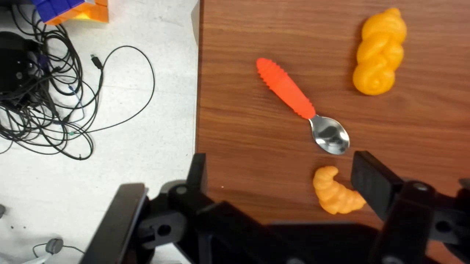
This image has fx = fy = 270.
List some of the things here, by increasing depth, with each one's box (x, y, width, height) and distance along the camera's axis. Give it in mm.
1. yellow braided bread toy: [353, 8, 53, 87]; 252 mm
2. spoon with red handle: [257, 58, 93, 96]; 294 mm
3. yellow braided bread toy: [313, 166, 53, 48]; 300 mm
4. black electronic device: [0, 32, 39, 78]; 1031 mm
5. black cable: [0, 6, 156, 154]; 1200 mm

